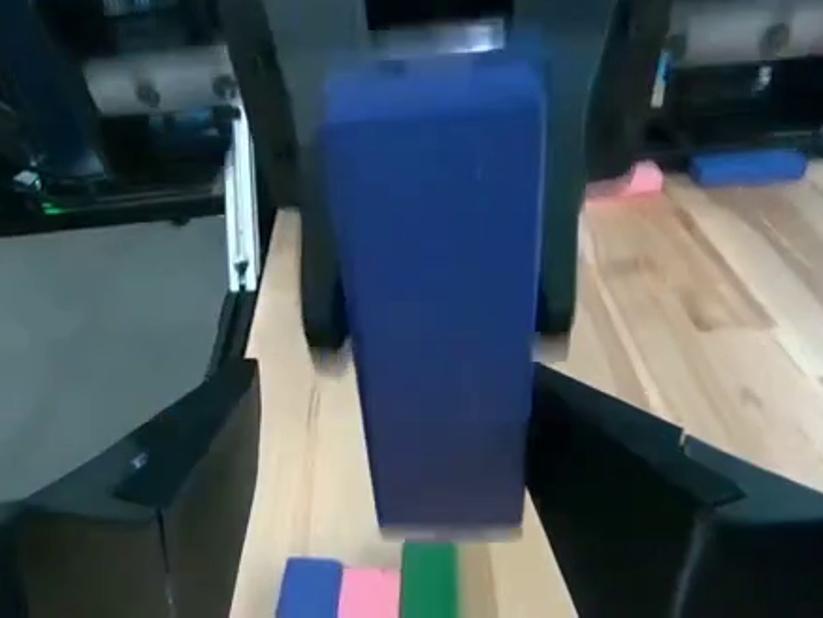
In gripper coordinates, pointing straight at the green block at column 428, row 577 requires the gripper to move down.
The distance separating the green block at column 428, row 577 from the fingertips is 174 mm.
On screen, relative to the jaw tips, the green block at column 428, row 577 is lower.
